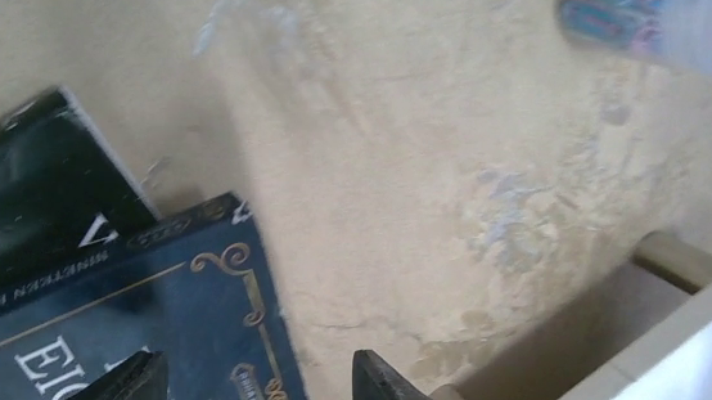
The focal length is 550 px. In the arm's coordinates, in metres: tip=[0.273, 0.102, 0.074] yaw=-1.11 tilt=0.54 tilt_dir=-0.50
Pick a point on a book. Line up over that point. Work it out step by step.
Book: at (175, 292)
Where the gripper would land: (219, 306)
Offset right in the picture: about -0.013 m
Offset up in the picture: about 0.009 m
Picture right, in the arm's axes = (cos(yaw), sin(yaw)) = (cos(-1.11), sin(-1.11)) = (0.445, -0.896)
Picture up, in the arm's axes = (-sin(yaw), cos(yaw)) = (0.896, 0.445)
Move = offset right * picture right + offset up * picture up = -0.013 * (0.445, -0.896) + 0.009 * (0.896, 0.445) = (0.002, 0.016) m
Goal = tip + move = (0.273, 0.102) + (0.002, 0.016) = (0.275, 0.118) m
Length of the move = sqrt(0.002^2 + 0.016^2) = 0.016 m
Lined up to begin with (within 0.02 m)? 0.016 < 0.02, so yes
